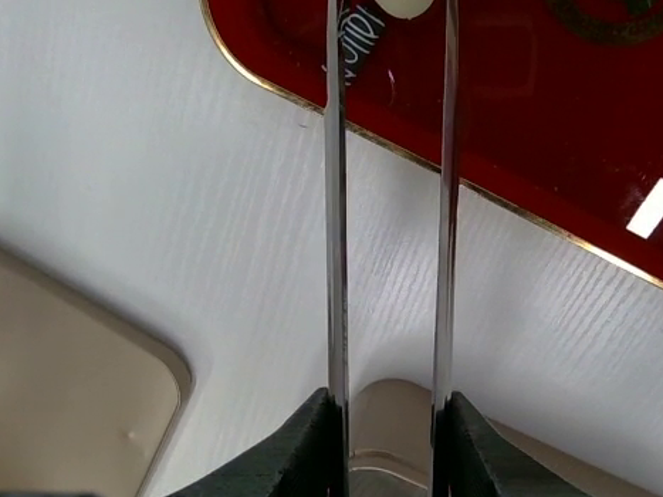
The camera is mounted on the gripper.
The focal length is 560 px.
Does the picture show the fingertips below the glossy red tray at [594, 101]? Yes.
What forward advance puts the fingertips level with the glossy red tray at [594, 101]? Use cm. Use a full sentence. In the pointing direction, the distance still to close between the jaws and the glossy red tray at [594, 101] is 10.2cm.
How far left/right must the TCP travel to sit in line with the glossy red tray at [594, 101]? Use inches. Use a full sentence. The left/right gap between the gripper fingers and the glossy red tray at [594, 101] measures 2.7in right.
